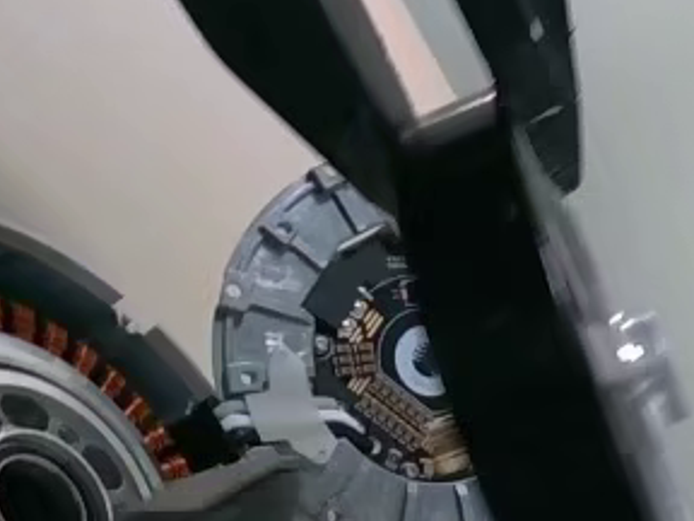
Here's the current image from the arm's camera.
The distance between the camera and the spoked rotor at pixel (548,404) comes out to 9.2 cm.
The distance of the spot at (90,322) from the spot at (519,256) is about 11.2 cm.
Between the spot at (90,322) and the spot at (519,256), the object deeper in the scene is the spot at (90,322).
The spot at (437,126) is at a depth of 10.5 cm.
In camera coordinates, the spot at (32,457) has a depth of 15.5 cm.
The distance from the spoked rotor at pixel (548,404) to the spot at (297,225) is 11.3 cm.
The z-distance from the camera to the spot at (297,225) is 19.9 cm.
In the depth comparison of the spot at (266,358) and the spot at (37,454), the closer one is the spot at (37,454).
